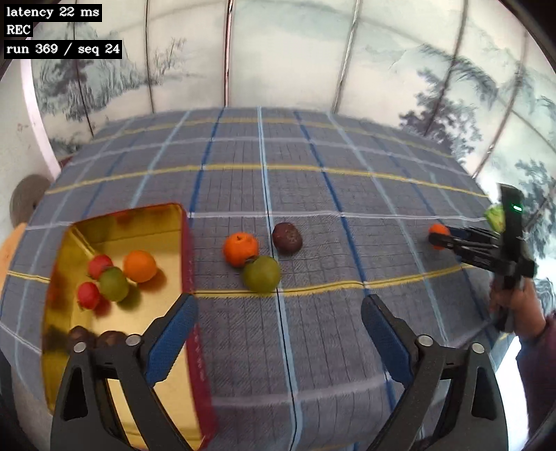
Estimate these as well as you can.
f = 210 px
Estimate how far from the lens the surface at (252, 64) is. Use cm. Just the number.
65.8
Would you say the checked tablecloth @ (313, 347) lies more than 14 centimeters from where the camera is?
yes
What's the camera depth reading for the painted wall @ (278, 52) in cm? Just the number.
62.4
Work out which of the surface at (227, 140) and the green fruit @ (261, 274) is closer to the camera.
green fruit @ (261, 274)
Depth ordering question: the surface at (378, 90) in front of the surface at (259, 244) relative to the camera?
no
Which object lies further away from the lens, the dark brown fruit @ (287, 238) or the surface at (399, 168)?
surface at (399, 168)
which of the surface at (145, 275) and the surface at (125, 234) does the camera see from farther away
surface at (125, 234)
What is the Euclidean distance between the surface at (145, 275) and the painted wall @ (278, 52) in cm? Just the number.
89.9
